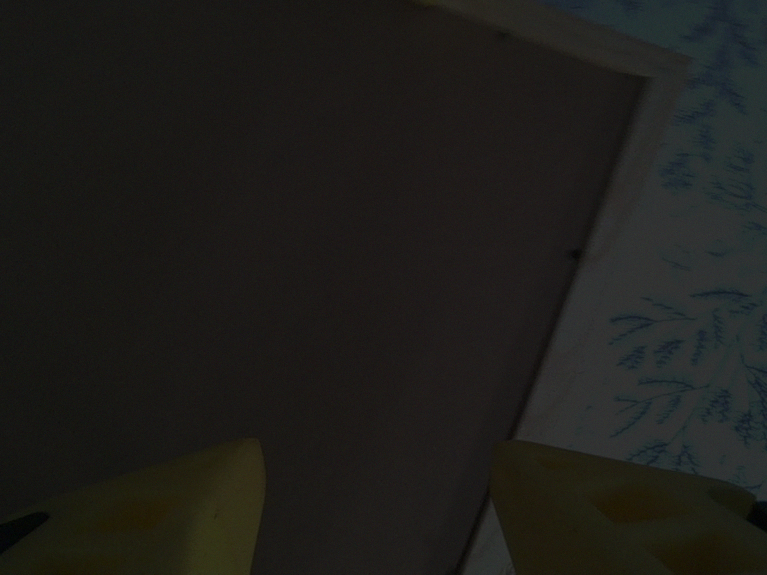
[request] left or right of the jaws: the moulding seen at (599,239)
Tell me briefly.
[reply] right
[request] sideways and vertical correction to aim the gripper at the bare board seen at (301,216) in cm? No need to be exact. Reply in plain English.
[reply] 4 cm to the left and 1 cm up, then it's aligned.
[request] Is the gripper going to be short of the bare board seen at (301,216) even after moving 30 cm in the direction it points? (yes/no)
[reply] no
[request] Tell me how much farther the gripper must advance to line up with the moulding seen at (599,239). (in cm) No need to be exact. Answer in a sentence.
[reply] It's 13 cm.
